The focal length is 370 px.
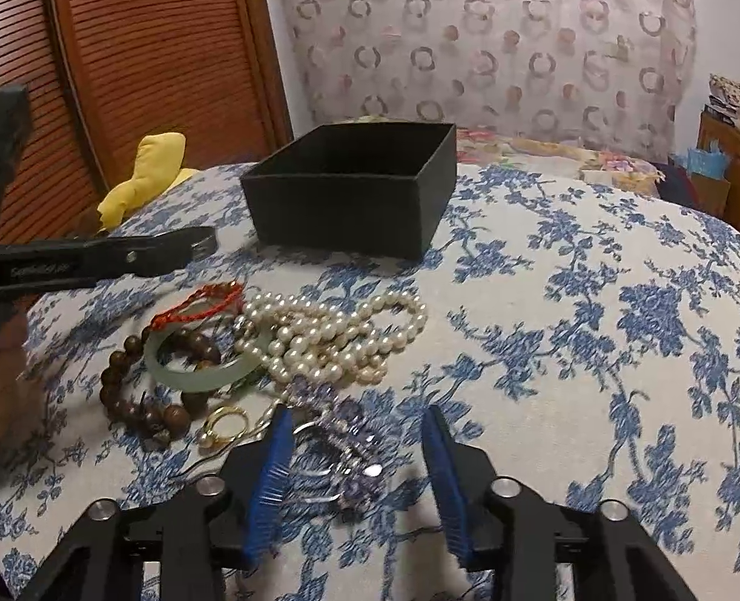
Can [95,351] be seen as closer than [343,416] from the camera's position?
No

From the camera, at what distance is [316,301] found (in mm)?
219

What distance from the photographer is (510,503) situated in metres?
0.067

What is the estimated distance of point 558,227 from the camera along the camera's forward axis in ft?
0.825

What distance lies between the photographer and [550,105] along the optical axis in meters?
1.654

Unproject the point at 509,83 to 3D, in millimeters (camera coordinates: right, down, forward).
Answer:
(757, -1180, 1671)

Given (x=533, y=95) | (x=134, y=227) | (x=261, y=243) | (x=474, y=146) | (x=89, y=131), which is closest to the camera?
(x=261, y=243)

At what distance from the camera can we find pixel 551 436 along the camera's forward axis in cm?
13.4

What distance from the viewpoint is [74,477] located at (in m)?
0.135

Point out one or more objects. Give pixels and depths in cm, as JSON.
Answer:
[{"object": "purple hair comb", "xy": [342, 448], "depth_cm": 13.1}]

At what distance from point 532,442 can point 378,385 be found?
74 millimetres

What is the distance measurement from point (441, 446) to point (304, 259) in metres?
0.183

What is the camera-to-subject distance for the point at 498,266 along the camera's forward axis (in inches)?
8.79

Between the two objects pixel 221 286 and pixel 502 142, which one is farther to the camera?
pixel 502 142

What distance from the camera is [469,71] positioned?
5.598 feet

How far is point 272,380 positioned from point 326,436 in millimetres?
53

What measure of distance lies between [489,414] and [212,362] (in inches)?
5.30

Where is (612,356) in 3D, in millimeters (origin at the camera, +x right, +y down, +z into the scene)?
(123, 26, 159)
